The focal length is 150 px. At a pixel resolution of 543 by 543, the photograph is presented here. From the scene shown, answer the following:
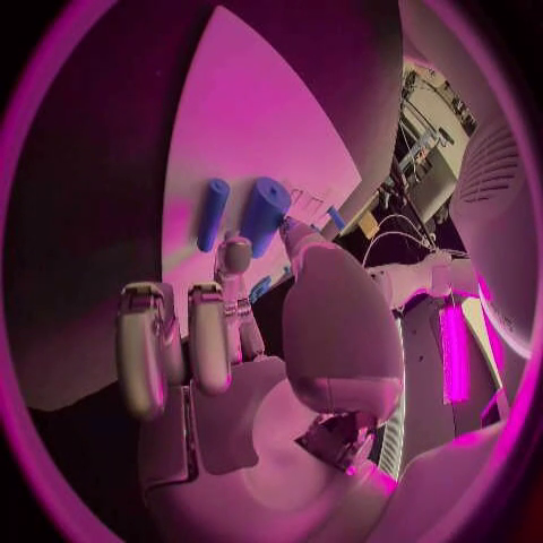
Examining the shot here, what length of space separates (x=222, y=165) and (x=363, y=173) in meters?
0.34

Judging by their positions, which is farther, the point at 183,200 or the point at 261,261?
the point at 261,261

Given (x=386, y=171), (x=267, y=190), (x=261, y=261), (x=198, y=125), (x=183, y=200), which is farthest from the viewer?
(x=386, y=171)

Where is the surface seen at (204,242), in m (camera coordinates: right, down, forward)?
(-0.050, -0.018, 0.112)

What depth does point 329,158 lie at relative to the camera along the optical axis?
0.16 meters

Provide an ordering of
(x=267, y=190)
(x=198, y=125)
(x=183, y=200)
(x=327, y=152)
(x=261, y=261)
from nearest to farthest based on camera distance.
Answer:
(x=198, y=125) < (x=183, y=200) < (x=267, y=190) < (x=327, y=152) < (x=261, y=261)

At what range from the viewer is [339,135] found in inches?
5.44

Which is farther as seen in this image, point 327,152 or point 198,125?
point 327,152

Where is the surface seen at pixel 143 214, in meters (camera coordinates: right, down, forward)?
(-0.081, -0.030, 0.077)

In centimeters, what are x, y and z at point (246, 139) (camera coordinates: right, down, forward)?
(-1.4, -7.0, 8.6)

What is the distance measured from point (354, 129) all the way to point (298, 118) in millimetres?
112

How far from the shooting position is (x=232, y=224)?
0.14m

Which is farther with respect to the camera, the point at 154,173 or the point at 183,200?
the point at 183,200

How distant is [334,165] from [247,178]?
0.455ft

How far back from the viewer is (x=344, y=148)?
0.538ft

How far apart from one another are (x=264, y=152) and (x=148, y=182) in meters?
0.08

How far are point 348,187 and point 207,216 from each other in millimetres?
302

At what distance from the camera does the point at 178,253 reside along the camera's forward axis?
120mm

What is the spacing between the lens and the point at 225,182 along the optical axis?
0.307 feet

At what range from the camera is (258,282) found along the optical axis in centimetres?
36.5

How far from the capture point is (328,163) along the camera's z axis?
16.7 cm

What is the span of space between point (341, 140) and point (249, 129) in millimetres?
131

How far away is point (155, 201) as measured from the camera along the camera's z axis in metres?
0.08
